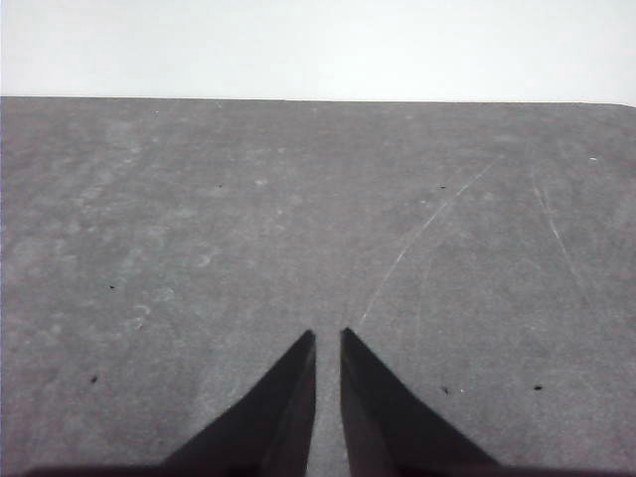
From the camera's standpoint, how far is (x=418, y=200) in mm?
434

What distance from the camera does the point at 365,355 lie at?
104 millimetres

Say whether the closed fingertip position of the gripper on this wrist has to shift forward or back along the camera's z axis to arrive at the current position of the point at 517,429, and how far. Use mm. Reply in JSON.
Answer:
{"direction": "forward", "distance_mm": 108}

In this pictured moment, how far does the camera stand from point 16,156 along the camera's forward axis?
50.1cm

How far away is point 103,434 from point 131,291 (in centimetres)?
11.2

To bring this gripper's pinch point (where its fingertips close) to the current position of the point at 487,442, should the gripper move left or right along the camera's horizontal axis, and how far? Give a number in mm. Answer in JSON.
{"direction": "right", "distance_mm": 80}

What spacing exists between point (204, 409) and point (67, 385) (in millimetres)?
80

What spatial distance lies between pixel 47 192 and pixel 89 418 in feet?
0.932

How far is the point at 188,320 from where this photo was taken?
0.963ft

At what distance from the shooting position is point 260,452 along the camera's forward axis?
69 mm

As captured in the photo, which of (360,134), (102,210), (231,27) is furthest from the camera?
(231,27)

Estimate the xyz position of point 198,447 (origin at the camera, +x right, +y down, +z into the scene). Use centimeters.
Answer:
(-2.0, 3.3, 7.1)

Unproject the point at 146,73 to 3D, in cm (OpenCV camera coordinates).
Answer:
(-26.5, -24.2, 66.5)

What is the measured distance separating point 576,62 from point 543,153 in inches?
7.94

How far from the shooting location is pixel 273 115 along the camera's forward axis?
633 mm

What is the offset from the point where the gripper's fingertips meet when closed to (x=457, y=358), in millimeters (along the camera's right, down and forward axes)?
(78, 43, 147)

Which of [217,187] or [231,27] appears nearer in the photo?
[217,187]

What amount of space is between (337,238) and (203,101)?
1.359ft

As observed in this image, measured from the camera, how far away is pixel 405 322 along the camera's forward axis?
29.5cm

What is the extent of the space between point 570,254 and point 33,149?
22.34 inches

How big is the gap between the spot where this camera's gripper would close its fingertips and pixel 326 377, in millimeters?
143

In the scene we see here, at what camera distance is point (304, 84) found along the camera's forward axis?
2.209 ft

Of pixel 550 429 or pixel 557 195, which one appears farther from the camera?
pixel 557 195

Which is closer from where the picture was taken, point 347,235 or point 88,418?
point 88,418

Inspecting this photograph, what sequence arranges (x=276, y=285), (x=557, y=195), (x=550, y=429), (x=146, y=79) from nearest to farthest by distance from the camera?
1. (x=550, y=429)
2. (x=276, y=285)
3. (x=557, y=195)
4. (x=146, y=79)

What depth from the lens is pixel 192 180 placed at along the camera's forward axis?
18.14 inches

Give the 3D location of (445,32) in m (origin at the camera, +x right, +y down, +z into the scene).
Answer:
(0.167, -0.286, 0.628)
